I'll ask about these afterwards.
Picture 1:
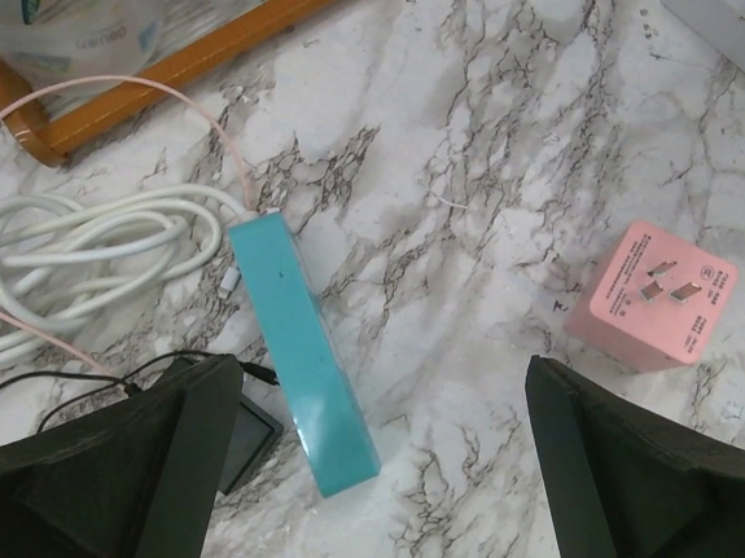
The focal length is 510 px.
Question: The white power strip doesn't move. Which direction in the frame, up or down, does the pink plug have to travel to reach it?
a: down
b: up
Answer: b

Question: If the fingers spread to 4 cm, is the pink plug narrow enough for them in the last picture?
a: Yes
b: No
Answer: b

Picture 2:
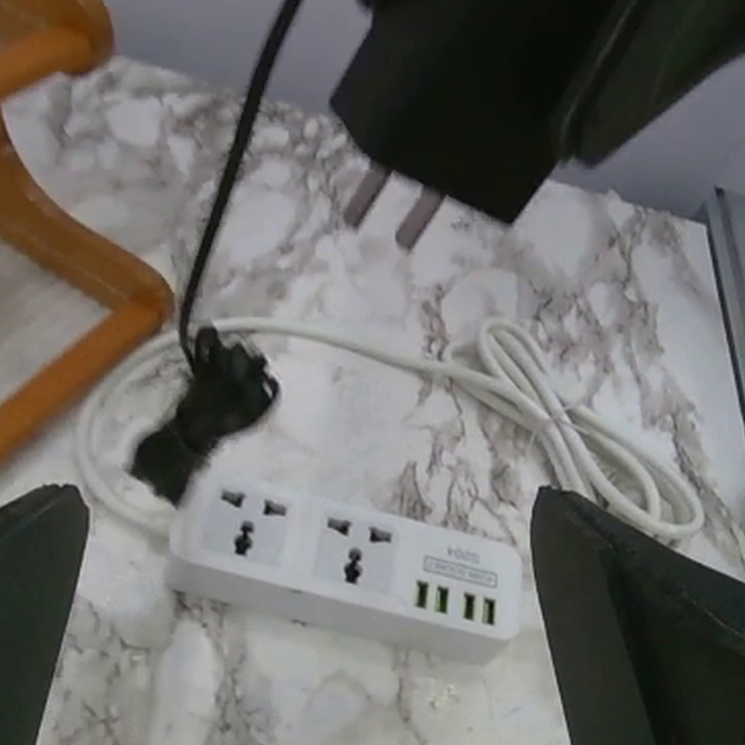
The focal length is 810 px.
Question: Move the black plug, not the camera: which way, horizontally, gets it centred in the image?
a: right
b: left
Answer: a

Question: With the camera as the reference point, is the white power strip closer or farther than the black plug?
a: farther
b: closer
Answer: a

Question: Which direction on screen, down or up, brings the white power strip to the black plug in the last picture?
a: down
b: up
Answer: b

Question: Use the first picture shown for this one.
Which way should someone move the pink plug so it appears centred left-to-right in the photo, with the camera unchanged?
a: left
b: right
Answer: a

